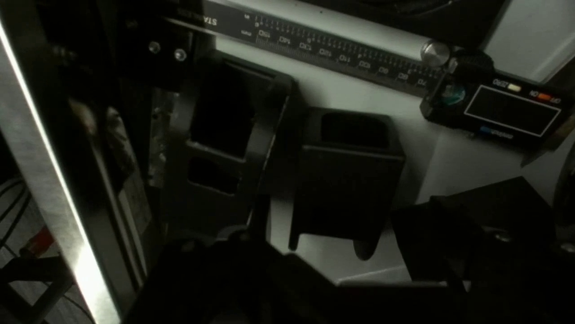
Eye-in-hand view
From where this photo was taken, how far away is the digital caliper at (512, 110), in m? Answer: It's about 0.157 m away.
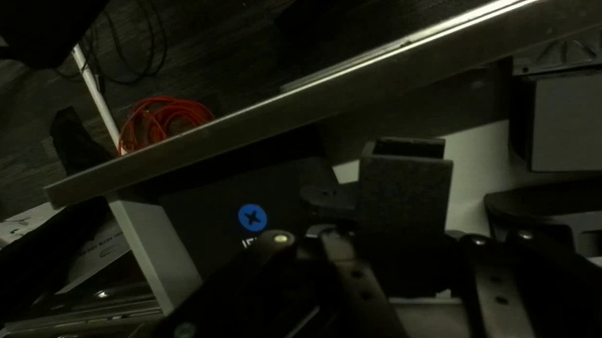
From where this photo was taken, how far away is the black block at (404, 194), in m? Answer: It's about 0.118 m away.
